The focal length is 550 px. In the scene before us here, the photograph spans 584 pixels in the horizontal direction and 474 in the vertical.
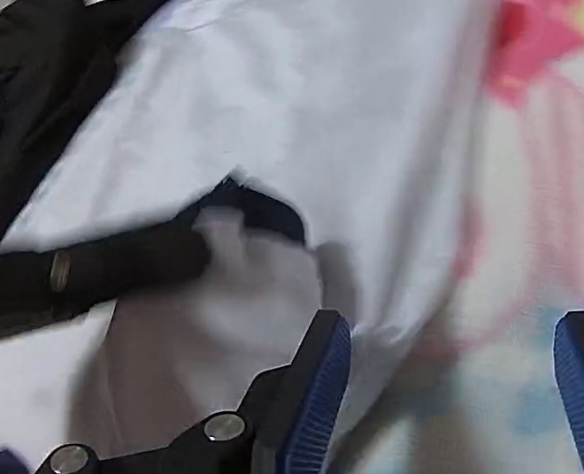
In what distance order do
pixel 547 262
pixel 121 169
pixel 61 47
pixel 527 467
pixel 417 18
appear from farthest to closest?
pixel 61 47
pixel 121 169
pixel 417 18
pixel 547 262
pixel 527 467

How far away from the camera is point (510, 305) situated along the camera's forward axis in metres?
0.129

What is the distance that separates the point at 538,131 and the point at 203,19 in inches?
15.56

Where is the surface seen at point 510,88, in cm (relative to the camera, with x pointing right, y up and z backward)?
(7.4, 5.1, -17.2)

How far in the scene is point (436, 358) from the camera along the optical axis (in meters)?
0.134

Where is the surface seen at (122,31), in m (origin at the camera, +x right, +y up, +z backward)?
(-0.215, 0.234, -0.602)

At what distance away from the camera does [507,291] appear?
0.434ft

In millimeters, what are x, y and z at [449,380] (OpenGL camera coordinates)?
(37, -36, -127)

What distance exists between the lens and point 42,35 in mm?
553

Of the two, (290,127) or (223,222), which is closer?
(223,222)

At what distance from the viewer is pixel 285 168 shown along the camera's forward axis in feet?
0.754

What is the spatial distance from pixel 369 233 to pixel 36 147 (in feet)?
1.547

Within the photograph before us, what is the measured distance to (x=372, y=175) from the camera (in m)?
0.185

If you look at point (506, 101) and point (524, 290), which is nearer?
point (524, 290)

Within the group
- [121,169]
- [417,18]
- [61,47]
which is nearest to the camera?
[417,18]

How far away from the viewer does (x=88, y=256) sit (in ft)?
0.374

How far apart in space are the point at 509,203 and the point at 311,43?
0.606 ft

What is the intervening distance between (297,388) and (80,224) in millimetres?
321

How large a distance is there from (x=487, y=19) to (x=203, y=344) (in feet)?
0.540

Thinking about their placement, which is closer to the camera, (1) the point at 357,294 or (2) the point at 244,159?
(1) the point at 357,294

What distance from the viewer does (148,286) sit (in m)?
0.122

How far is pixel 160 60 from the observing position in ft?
1.574

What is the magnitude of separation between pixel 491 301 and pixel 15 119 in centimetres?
56.3
